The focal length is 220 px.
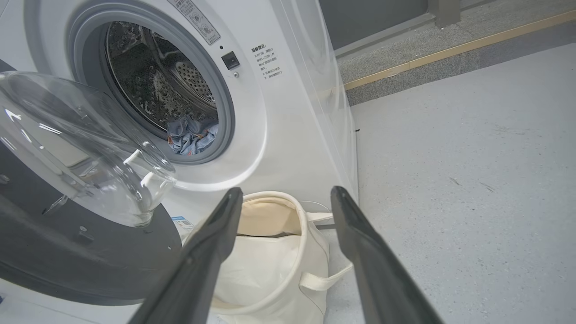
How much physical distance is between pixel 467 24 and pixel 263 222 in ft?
3.969

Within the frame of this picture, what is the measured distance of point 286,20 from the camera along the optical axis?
33.4 cm

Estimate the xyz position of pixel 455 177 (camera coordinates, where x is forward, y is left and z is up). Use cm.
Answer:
(61.9, -47.8, 0.3)

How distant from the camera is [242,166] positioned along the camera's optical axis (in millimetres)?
551

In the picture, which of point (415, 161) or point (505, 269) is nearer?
point (505, 269)

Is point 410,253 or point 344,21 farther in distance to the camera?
point 344,21

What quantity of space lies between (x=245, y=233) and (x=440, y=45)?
1.086 metres

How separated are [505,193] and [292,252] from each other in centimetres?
54.6

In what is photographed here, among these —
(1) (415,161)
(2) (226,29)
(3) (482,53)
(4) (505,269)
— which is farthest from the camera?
(3) (482,53)

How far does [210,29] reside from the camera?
34.4 centimetres

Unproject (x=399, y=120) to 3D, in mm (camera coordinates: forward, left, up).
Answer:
(886, -453, 234)

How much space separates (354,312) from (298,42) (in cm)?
55.0

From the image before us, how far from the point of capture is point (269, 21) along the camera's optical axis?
306 millimetres

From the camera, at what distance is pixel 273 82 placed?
366 millimetres

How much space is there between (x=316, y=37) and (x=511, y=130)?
646 millimetres

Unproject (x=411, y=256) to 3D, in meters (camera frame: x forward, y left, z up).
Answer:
(0.524, -0.299, -0.186)

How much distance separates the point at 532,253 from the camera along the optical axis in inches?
16.57

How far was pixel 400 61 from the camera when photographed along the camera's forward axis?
0.959m

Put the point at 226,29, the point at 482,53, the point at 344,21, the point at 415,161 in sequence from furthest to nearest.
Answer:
the point at 344,21, the point at 482,53, the point at 415,161, the point at 226,29

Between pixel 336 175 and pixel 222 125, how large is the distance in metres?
0.270

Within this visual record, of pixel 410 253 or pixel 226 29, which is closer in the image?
pixel 226 29

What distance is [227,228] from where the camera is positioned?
0.089m

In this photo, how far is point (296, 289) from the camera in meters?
0.385
